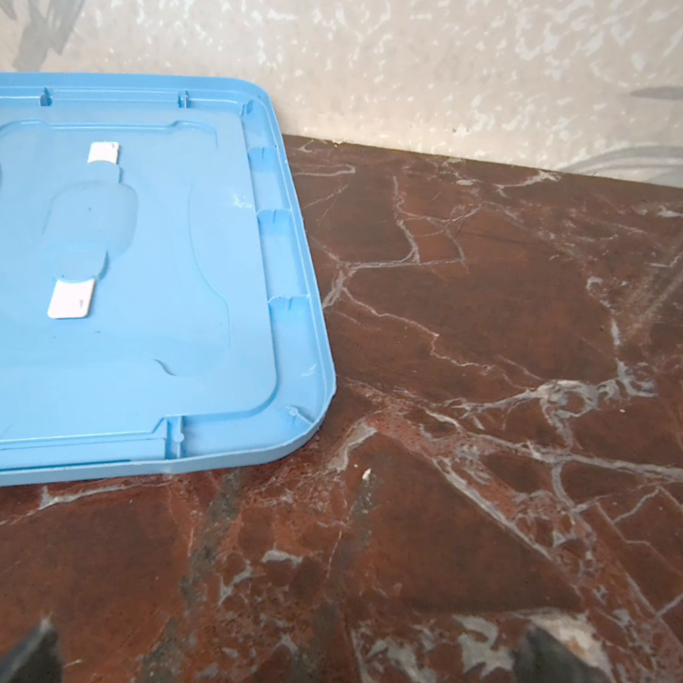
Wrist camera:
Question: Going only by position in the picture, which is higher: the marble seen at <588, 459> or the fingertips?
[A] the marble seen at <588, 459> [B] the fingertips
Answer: [A] the marble seen at <588, 459>

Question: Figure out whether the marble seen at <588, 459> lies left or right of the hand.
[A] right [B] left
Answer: [A] right

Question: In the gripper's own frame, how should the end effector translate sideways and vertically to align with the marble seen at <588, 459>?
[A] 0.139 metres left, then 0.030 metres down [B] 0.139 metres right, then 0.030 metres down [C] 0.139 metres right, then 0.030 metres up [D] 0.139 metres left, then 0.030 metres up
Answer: [B] 0.139 metres right, then 0.030 metres down

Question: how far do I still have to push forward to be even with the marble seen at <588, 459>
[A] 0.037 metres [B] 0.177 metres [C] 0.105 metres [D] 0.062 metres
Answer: [C] 0.105 metres

